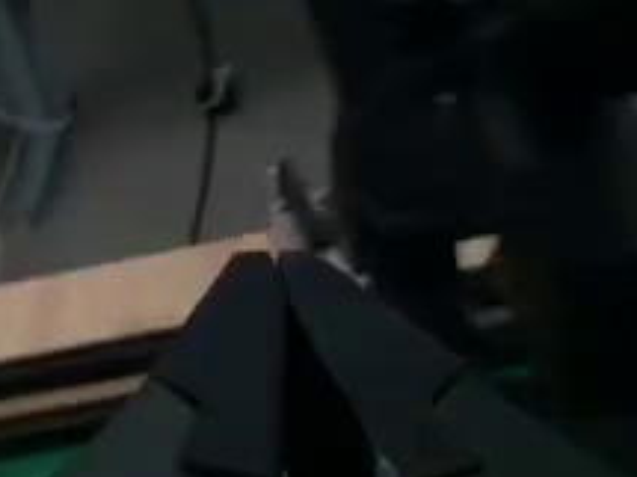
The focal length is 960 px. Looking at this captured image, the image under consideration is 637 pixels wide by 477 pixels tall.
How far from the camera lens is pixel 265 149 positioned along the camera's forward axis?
7.448ft

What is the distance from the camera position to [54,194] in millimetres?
2285

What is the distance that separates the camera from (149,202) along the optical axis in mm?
2172

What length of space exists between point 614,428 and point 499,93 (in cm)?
9.5

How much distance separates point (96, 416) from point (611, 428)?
41.5 cm

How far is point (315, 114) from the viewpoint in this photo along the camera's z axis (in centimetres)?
236.0

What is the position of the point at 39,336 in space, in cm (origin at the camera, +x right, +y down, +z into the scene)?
(-19.8, 6.9, 67.0)

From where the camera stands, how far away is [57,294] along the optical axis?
0.709m

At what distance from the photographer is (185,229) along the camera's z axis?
2.072m

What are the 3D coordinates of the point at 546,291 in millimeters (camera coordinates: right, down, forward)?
(54, 12, 247)

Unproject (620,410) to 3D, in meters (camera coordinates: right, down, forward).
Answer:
(0.069, 0.039, 0.243)

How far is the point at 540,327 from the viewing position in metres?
0.250

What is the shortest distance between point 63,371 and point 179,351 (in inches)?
22.76

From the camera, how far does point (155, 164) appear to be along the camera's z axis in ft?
7.587

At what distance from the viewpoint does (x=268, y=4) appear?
2.951 meters
